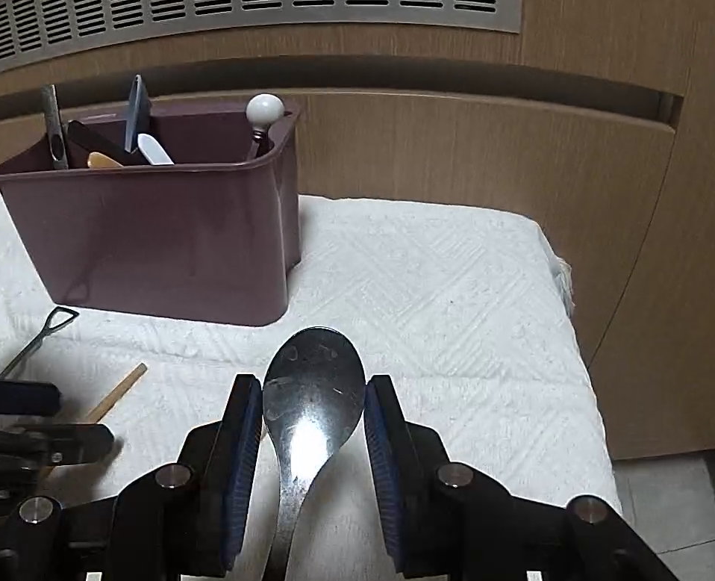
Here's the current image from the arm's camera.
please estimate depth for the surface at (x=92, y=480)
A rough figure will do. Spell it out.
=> eighteen centimetres
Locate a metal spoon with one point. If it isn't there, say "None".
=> (x=307, y=411)
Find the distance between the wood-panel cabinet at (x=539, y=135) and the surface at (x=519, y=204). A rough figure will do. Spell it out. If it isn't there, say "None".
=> six centimetres
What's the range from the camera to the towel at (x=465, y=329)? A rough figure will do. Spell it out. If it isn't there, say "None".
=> twenty-six centimetres
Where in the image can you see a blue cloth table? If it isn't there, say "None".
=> None
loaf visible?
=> nope
